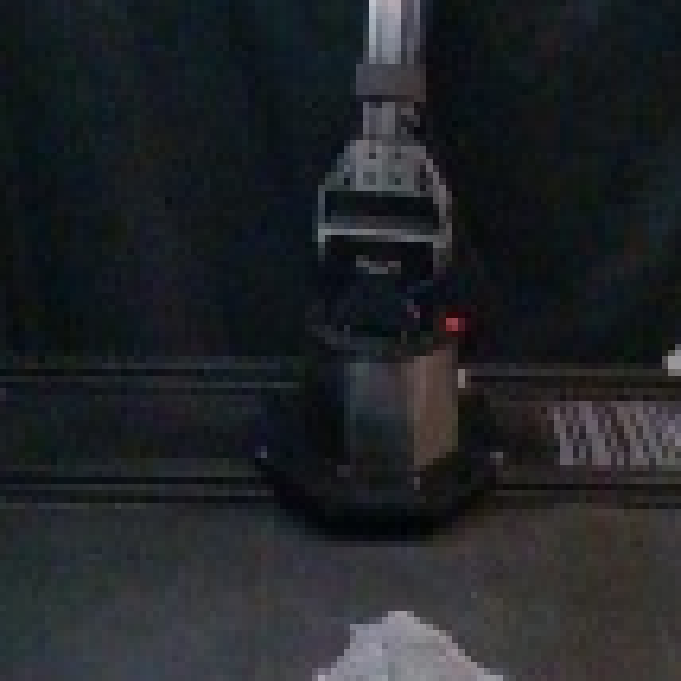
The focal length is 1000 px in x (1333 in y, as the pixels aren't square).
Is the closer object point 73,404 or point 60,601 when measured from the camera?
point 60,601

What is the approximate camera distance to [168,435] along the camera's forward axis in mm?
964

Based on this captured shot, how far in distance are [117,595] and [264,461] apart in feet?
0.526

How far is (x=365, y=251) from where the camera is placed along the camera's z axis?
819 millimetres

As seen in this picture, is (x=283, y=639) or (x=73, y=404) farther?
(x=73, y=404)

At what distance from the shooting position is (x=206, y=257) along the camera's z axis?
107.0 centimetres

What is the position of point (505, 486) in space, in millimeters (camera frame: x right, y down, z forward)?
(145, 97, 869)

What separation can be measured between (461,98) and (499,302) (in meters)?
0.166

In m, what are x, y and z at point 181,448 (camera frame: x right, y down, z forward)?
(-0.150, 0.078, 0.941)

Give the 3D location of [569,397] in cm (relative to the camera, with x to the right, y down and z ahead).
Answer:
(23.9, 4.6, 103.7)

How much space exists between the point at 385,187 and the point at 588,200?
1.096 feet

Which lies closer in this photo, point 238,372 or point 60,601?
point 60,601

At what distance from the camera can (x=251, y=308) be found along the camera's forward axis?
1.080 metres

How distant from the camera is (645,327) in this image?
3.524ft

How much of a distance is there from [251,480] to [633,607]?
1.100ft

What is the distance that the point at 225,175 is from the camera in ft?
3.445

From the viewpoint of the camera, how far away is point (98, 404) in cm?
103.5

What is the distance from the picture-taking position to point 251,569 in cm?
78.3

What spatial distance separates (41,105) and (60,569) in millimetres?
407

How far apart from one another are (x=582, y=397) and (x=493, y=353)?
0.105m

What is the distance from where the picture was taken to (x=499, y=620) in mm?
726
